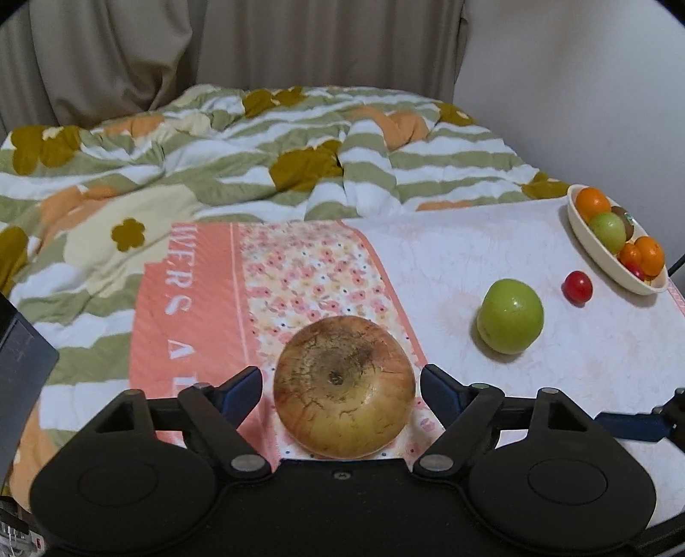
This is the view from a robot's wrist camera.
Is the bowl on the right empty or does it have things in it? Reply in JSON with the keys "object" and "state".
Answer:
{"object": "bowl", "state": "has things in it"}
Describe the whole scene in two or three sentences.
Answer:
A patterned cover with green and white stripes, flowers and a pink section is spread out beside a pale cloth, with grey curtains behind. A large round yellow-brown object sits between the fingers of a black gripper, with a green fruit and a small red one to its right. A light-coloured bowl of orange, green and red fruit stands near the right edge.
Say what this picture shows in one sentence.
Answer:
A black gripper reaches toward a large round yellow-brown object on patterned fabric, with pieces of fruit nearby.
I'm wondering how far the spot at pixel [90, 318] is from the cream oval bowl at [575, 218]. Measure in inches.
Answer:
28.2
